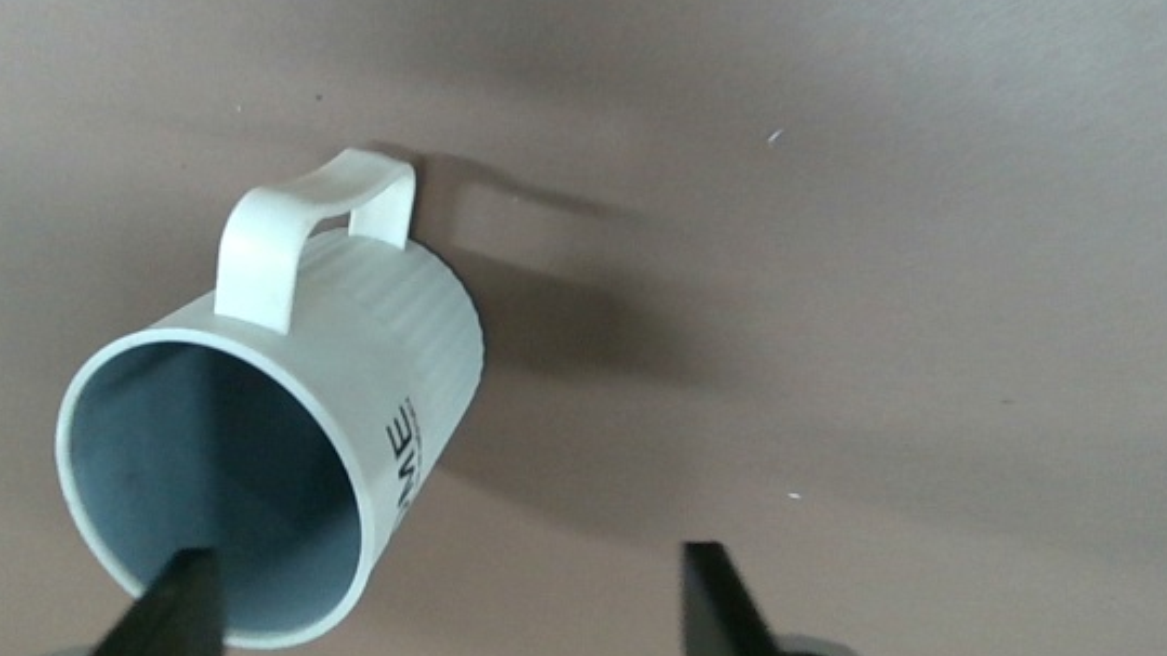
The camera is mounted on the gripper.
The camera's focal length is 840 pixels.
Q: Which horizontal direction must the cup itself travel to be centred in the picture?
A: right
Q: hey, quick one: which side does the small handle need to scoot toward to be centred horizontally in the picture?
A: right
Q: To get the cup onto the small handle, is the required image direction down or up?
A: up
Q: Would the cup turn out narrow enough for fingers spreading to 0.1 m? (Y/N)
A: Y
